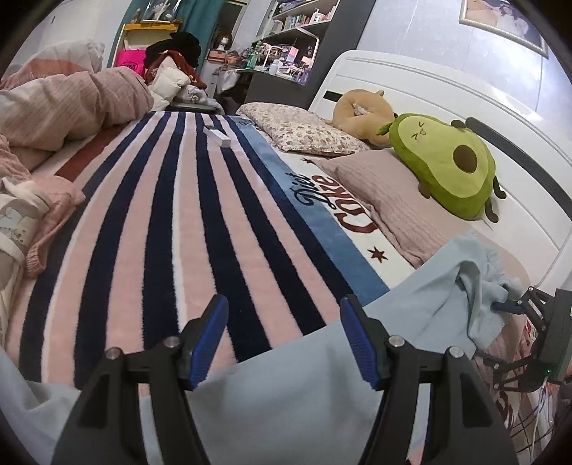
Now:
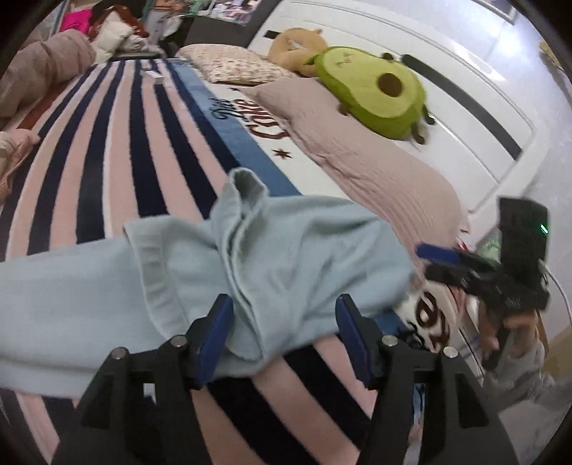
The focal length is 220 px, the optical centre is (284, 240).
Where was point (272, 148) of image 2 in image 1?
[367, 248]
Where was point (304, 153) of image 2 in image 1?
[397, 251]
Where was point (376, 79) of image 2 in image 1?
[452, 153]
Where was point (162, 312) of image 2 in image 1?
out of view
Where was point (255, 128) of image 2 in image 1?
[344, 218]
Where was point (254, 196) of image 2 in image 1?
hidden
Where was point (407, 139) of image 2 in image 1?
[481, 218]
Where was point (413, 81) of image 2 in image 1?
[484, 151]
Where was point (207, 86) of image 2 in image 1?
[280, 155]
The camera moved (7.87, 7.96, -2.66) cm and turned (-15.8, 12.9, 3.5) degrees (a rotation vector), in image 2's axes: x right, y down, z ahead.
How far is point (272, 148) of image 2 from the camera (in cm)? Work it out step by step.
Same point in image 1: (367, 248)
Lens distortion: too large to triangulate
Estimated depth ≈ 38.5 cm
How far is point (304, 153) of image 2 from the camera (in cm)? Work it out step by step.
Same point in image 1: (397, 251)
Lens distortion: too large to triangulate
Estimated depth ≈ 41.4 cm
